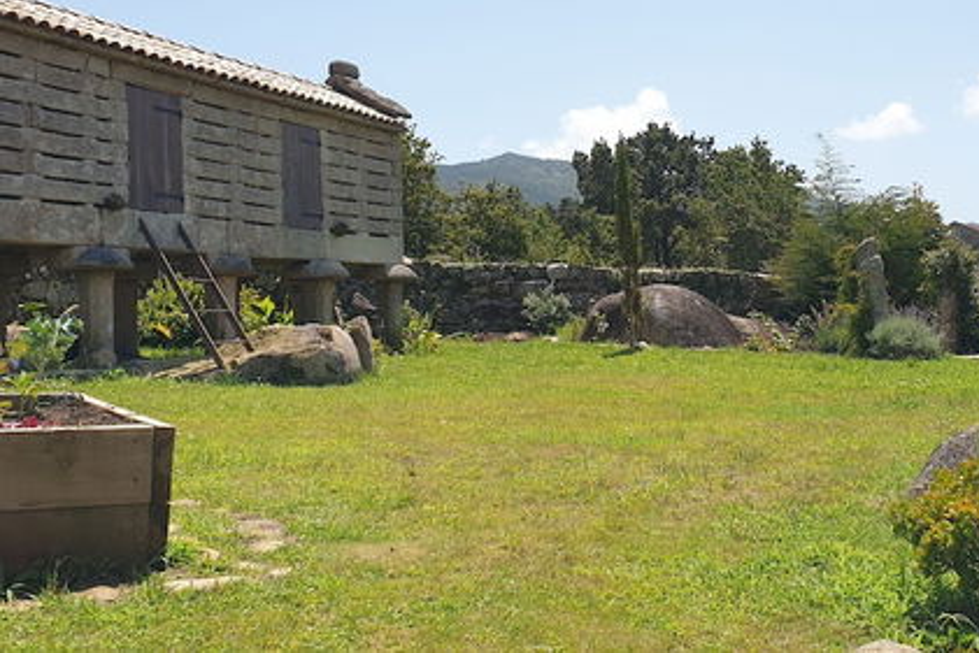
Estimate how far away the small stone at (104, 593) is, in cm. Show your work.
Edge pixels: (75, 594), (124, 594)
True size: about 22.6 cm
Apparent size = 124 - 75 = 49 px
Focal length: about 1070 px
Distance from the camera = focal length * true size / apparent size = 1070 * 22.6 / 49 = 493.5 cm
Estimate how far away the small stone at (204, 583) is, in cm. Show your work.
Edge pixels: (163, 586), (244, 580)
True size: about 38.5 cm
Apparent size = sqrt((244 - 163)^2 + (586 - 580)^2) = 81 px
Distance from the camera = focal length * true size / apparent size = 1070 * 38.5 / 81 = 508.6 cm
